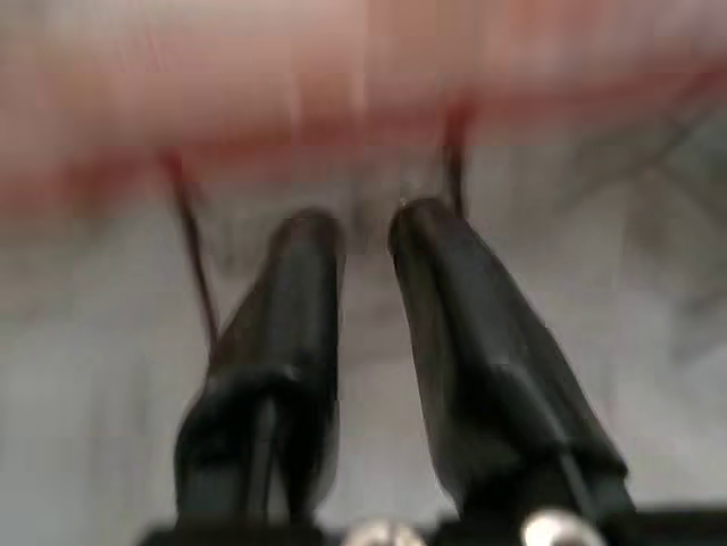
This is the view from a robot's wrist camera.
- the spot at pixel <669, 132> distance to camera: 0.865 m.
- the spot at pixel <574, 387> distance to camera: 0.091 m.
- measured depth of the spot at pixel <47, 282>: 0.824 m.
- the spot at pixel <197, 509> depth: 0.072 m.
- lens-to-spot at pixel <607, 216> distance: 0.872 m.
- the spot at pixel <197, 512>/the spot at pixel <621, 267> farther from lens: The spot at pixel <621, 267>.
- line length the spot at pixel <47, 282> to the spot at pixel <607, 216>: 1.046 m.
